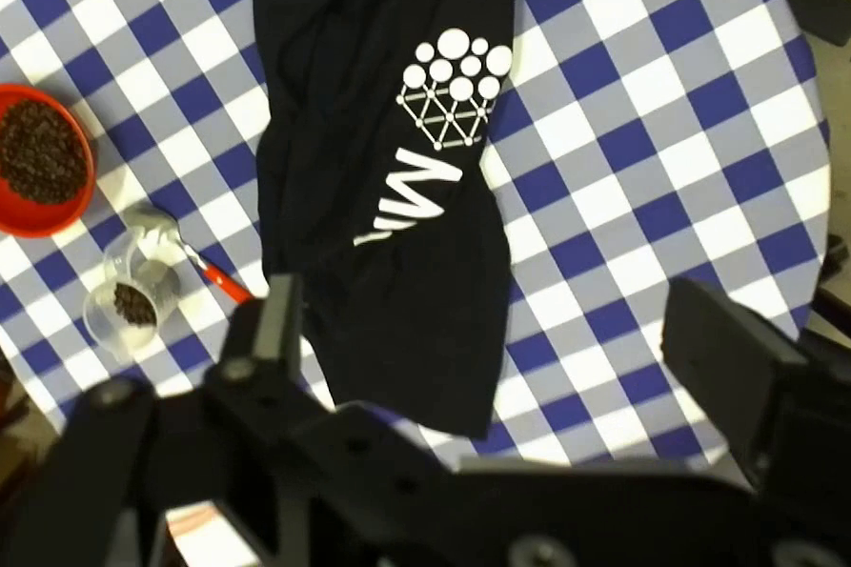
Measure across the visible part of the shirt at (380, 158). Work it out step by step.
True size ≈ 22.8 cm
Edge pixels: (257, 156), (480, 160)
Size in pixels = sqrt((480 - 257)^2 + (160 - 156)^2) = 223 px
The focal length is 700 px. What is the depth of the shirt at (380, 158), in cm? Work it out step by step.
Depth = focal length * true size / size in pixels = 700 * 22.8 / 223 = 71.6 cm
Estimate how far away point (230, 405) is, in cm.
10.7
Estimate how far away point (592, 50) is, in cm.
65.7
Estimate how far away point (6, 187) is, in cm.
78.7
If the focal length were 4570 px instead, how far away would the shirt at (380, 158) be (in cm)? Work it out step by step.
Depth = focal length * true size / size in pixels = 4570 * 22.8 / 223 = 467.2 cm
